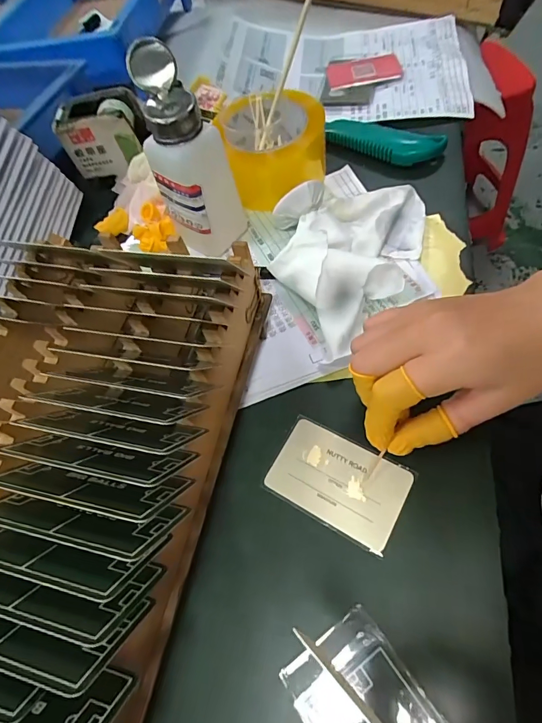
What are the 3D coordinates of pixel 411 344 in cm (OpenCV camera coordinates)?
(7.8, -1.0, 22.1)

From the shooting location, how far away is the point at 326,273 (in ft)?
1.052

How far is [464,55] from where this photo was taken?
0.462m

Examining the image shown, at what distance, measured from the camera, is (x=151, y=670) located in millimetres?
207

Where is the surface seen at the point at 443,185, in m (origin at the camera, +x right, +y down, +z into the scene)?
(0.164, -0.167, 0.379)

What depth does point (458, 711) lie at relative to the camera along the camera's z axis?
19.9cm

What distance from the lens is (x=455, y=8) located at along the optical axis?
0.499 m

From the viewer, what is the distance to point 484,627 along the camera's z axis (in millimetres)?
218

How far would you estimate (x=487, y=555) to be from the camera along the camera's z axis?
235mm

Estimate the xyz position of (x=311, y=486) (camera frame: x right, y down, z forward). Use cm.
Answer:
(2.7, 8.2, 26.4)

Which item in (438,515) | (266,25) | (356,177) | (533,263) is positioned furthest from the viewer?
(533,263)

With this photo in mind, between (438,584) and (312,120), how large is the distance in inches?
15.11

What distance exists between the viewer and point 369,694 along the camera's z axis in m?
0.204

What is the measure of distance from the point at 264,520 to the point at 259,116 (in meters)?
0.369

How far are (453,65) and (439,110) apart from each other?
6.7 centimetres

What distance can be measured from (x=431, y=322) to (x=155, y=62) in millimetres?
261

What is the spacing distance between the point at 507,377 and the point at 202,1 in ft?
2.446

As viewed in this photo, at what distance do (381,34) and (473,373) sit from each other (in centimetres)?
50.3

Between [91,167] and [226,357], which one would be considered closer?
[226,357]

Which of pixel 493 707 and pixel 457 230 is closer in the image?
pixel 493 707

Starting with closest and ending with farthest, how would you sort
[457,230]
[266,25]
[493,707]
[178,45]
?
[493,707] → [457,230] → [266,25] → [178,45]

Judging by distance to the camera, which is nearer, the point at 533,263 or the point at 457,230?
the point at 457,230

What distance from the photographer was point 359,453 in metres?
0.270
